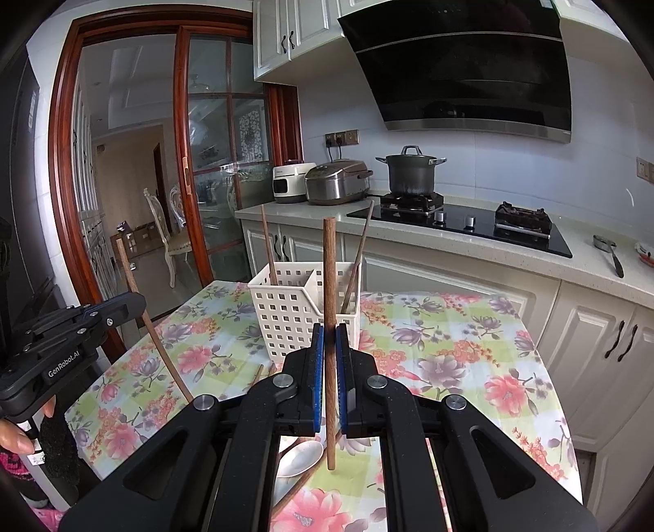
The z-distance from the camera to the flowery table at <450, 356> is three hundred sixty-eight millimetres.
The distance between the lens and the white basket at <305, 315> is three hundred thirty-seven millimetres.
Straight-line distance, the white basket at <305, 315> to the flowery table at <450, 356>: two hundred fifty millimetres.
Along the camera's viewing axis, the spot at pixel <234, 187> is one thousand five hundred fourteen millimetres out.
